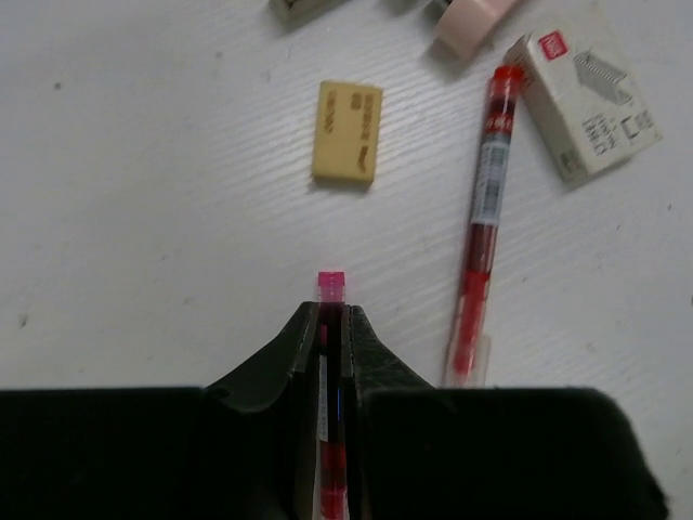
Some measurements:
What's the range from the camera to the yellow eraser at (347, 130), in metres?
0.143 m
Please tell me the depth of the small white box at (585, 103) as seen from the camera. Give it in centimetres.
14.5 cm
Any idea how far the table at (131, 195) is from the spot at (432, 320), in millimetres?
118 mm
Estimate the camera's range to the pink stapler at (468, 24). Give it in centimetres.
13.7 cm
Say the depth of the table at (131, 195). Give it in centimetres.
15.1 cm
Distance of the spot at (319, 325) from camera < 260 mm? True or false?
true
